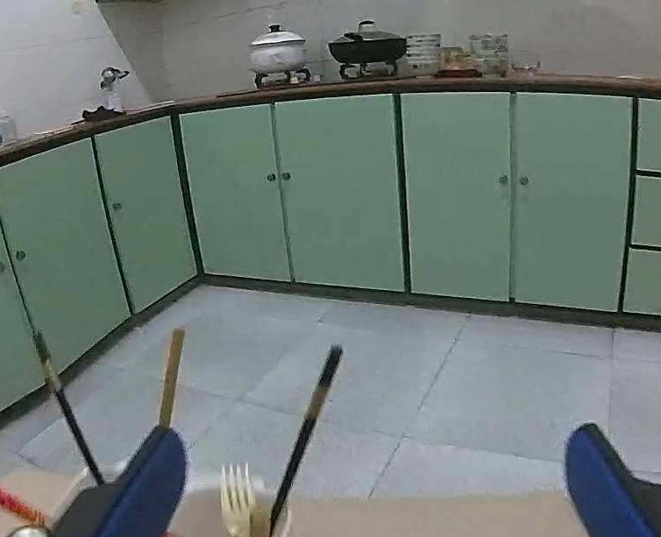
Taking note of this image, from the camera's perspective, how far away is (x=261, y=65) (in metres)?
1.991

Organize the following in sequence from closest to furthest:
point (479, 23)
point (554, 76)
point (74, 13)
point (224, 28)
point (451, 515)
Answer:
1. point (451, 515)
2. point (554, 76)
3. point (479, 23)
4. point (74, 13)
5. point (224, 28)

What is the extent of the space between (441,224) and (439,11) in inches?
35.89

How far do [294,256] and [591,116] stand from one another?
3.822 feet

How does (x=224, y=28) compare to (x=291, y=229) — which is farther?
(x=224, y=28)

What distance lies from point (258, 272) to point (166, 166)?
0.566 m

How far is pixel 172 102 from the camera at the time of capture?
2.110 metres

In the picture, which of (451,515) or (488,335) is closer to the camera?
(451,515)

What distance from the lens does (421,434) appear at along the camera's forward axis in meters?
1.242

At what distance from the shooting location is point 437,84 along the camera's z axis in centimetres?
154.5

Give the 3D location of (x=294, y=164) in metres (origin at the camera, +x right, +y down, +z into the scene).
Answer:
(-0.128, -0.368, 1.879)

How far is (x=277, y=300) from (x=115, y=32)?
5.065 feet

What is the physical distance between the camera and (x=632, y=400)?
122.0 cm

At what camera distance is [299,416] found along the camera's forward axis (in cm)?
136.6

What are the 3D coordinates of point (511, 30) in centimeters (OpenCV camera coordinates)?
(67.4, -92.5, 183.9)

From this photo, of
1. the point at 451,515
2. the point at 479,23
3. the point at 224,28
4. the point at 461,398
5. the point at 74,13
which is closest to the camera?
the point at 451,515

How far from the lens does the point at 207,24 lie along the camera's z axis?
7.926ft

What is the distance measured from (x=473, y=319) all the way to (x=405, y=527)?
1.419 metres

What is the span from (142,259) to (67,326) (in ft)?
1.419

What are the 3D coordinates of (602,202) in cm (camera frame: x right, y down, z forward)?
(80.0, -20.3, 144.1)

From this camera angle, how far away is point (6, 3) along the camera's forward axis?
1726 millimetres

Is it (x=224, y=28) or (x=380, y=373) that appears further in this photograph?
(x=224, y=28)

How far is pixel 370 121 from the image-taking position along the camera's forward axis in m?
1.690
